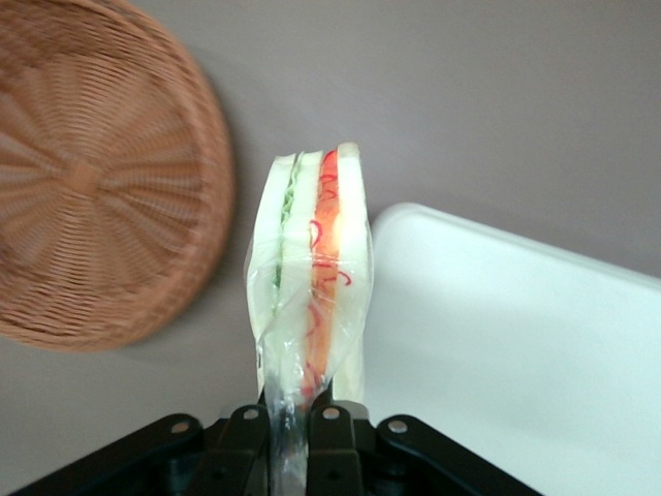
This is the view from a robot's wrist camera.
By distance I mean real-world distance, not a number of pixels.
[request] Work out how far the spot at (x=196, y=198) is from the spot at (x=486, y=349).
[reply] 29.4cm
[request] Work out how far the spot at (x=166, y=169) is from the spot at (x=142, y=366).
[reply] 19.3cm
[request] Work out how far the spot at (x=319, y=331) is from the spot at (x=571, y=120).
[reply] 31.3cm
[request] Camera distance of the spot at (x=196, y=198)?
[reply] 35.2cm
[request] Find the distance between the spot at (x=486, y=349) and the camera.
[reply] 36.4cm
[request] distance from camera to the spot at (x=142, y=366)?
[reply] 39.2cm
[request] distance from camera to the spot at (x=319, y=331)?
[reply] 15.0cm
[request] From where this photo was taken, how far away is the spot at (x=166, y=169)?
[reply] 35.2cm
